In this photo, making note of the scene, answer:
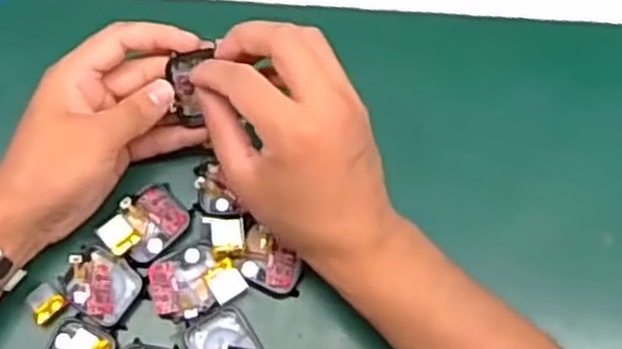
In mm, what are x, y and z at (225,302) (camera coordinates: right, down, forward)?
(-49, 73, 446)

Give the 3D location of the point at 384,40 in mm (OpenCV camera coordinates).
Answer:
(45, -85, 516)

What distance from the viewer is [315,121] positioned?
0.385m

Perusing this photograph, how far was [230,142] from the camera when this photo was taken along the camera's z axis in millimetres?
417

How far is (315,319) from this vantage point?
0.467 m

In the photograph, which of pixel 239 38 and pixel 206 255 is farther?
pixel 206 255

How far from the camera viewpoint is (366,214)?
0.414 m

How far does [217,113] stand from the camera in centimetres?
41.9

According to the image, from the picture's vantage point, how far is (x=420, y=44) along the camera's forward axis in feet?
1.697

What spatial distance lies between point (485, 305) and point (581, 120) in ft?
0.548

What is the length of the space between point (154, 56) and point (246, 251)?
0.404 feet

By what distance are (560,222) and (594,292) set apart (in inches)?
1.78

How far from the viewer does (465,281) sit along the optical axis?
1.364 ft

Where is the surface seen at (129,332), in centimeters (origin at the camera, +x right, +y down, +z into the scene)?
(-10.5, 9.1, 44.8)

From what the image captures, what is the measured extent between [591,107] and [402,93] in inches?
4.65

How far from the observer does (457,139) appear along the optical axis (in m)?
0.508

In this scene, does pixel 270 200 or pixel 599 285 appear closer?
pixel 270 200

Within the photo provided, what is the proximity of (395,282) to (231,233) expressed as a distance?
0.335 feet

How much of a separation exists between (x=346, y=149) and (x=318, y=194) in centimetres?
2.6

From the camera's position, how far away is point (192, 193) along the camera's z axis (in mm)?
470

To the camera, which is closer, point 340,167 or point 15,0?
point 340,167
